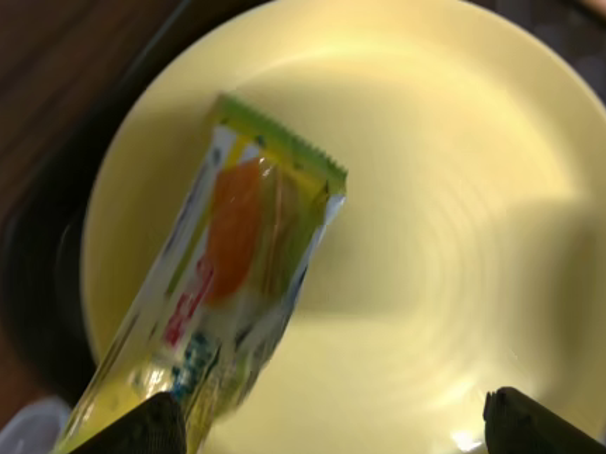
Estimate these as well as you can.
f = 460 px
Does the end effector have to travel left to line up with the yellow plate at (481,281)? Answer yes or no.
no
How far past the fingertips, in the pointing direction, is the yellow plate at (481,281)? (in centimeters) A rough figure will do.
approximately 7 centimeters
